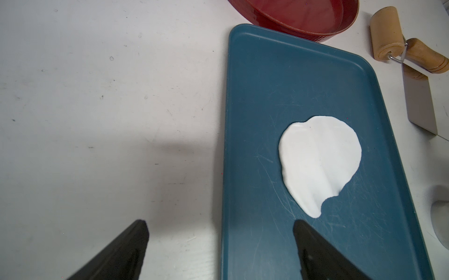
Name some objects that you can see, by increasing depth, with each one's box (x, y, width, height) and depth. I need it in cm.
1. white dough: [279, 116, 82, 102], 20.3 cm
2. blue tray: [222, 24, 211, 256], 22.6 cm
3. wooden roller: [370, 6, 35, 55], 28.7 cm
4. red bowl: [229, 0, 130, 42], 29.1 cm

